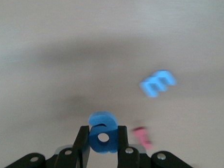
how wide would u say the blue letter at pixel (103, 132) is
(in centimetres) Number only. 2.3
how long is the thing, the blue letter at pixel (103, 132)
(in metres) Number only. 0.033
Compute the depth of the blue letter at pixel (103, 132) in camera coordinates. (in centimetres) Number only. 15.0
